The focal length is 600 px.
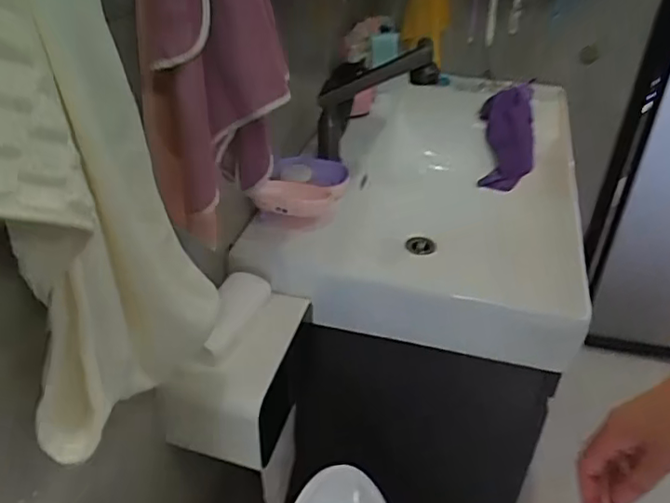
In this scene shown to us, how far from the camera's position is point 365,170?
4.022ft

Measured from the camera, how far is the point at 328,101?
1.03 m

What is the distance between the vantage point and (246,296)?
841 mm

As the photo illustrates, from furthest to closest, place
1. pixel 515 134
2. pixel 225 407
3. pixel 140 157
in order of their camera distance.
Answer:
pixel 515 134 → pixel 225 407 → pixel 140 157

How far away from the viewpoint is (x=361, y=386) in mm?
990

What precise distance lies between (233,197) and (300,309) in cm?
21.7

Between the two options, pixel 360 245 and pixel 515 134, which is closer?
pixel 360 245

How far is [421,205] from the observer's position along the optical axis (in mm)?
1322

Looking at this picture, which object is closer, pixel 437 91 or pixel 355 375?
pixel 355 375

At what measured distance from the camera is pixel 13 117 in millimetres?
312

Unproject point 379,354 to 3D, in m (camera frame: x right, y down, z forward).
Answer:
(0.070, 0.163, 0.945)

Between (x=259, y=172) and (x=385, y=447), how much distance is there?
61.3 centimetres

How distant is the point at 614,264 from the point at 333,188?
101.8 centimetres

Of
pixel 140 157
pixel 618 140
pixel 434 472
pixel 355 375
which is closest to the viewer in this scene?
pixel 140 157

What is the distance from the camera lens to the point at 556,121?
1.44 meters

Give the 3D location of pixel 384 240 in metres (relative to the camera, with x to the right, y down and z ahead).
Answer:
(0.103, -0.022, 1.241)

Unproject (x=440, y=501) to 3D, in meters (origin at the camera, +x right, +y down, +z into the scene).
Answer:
(0.197, 0.467, 1.113)

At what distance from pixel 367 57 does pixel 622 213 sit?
0.78 metres

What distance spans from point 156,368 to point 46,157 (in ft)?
0.90

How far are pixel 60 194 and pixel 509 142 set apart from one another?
1.18 m

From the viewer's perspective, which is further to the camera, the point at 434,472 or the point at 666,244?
the point at 666,244

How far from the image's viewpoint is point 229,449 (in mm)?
759

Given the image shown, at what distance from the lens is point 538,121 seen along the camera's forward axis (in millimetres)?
1384
